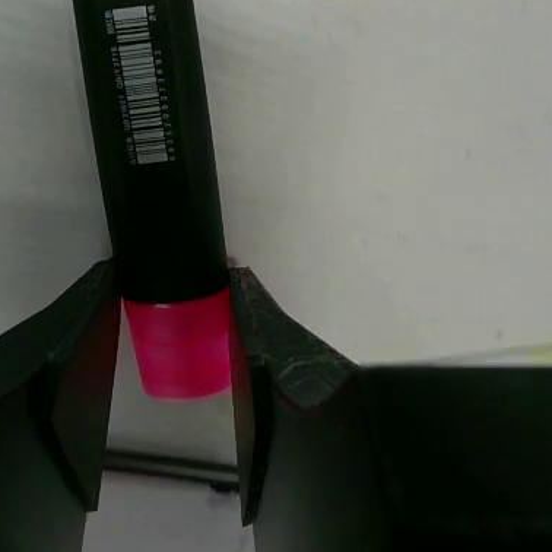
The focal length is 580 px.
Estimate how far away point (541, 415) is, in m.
0.03
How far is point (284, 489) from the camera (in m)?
0.07
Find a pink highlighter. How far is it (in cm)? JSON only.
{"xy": [136, 18], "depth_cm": 11.4}
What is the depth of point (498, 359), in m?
0.18
